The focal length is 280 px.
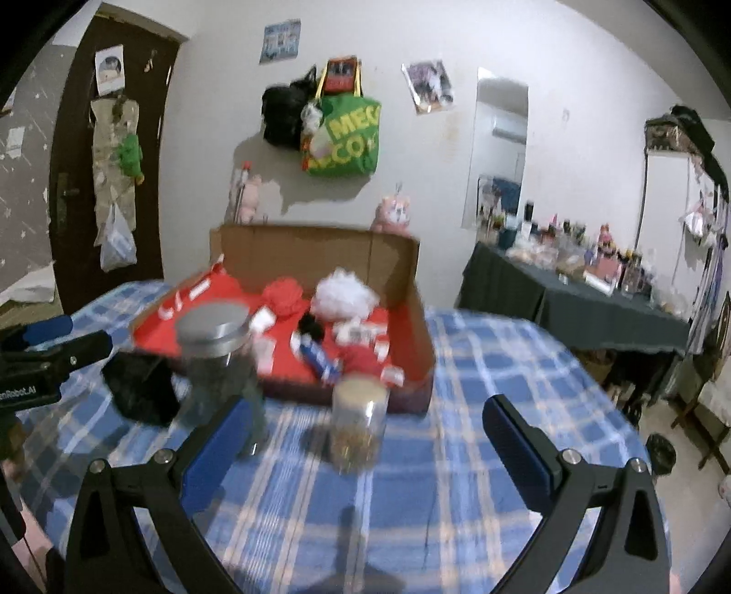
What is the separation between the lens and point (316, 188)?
48.45 inches

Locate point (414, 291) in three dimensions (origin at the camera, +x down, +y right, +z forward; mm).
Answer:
(-39, 71, 410)

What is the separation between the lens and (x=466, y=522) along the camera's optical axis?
6.53 inches

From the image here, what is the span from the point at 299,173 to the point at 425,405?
4.188 feet

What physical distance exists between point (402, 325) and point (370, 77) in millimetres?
1273

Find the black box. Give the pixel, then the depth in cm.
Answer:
(141, 389), 18.6 cm

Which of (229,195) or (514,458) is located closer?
(514,458)

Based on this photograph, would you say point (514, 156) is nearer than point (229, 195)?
Yes

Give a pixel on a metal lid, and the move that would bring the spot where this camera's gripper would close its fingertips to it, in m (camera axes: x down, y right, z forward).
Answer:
(213, 324), offset (-0.032, -0.100, 0.034)

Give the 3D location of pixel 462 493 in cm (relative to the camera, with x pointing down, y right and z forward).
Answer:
(14.7, 8.0, 19.0)

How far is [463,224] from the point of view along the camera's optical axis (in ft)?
4.167

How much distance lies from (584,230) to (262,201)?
1.665 meters

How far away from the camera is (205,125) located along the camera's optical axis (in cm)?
106.8

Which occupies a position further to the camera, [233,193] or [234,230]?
[233,193]

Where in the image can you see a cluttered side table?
(571, 292)

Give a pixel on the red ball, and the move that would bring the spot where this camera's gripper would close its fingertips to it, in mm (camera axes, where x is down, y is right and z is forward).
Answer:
(283,294), offset (-71, -127, 285)

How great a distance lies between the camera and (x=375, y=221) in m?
1.271

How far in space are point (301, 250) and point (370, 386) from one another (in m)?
0.330

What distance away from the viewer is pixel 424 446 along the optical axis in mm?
240

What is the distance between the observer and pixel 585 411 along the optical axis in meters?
0.269

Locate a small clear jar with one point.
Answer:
[358,425]

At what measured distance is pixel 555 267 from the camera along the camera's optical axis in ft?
3.066
